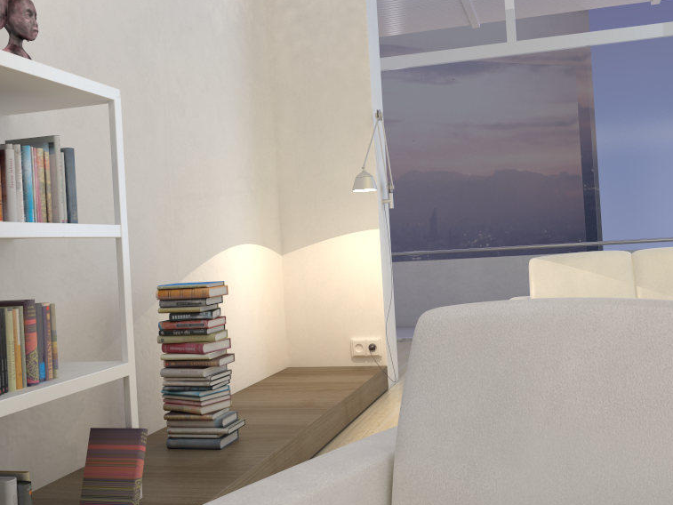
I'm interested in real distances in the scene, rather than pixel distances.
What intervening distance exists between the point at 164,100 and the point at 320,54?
1.74 meters

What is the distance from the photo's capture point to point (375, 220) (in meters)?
5.33

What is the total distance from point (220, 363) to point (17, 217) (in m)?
1.33

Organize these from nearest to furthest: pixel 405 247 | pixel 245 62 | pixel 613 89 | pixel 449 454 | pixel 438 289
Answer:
pixel 449 454
pixel 245 62
pixel 613 89
pixel 438 289
pixel 405 247

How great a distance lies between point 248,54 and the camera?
511cm

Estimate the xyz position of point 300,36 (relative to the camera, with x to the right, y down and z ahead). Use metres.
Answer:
(-0.25, -1.50, 5.45)

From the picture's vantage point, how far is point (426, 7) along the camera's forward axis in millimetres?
8413

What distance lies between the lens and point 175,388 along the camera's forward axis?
11.0 ft

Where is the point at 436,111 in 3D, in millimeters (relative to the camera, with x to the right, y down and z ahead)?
(1658, -2326, 12970)

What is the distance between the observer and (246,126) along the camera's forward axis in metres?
5.02

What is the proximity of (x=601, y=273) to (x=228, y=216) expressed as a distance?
2370mm

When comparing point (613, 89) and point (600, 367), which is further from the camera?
point (613, 89)

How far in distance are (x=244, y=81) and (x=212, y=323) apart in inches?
85.3

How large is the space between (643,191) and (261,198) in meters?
3.95

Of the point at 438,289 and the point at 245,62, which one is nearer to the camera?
the point at 245,62

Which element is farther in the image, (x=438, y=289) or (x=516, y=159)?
(x=516, y=159)

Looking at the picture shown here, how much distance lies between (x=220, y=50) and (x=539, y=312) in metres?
3.67

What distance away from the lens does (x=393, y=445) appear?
1557 mm

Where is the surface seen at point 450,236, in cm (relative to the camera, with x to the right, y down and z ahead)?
(188, -27, 1303)

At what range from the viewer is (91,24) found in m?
3.35

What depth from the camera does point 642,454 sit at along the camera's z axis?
1.22 meters

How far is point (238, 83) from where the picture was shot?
4.92 meters

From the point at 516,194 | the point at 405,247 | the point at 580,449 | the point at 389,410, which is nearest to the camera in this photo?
the point at 580,449
